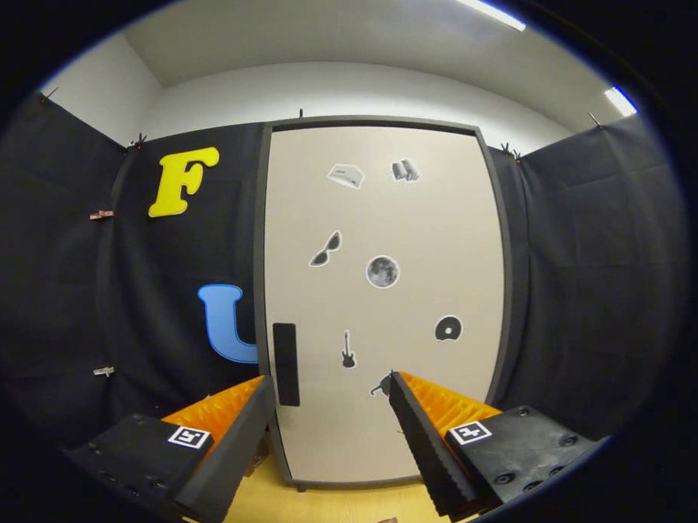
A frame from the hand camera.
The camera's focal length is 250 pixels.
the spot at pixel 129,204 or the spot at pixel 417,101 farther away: The spot at pixel 417,101
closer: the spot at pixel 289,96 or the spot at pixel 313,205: The spot at pixel 313,205
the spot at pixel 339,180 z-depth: 0.33 meters
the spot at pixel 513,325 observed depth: 0.79 meters
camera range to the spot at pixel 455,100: 0.96 meters
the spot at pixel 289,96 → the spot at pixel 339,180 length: 0.99 meters
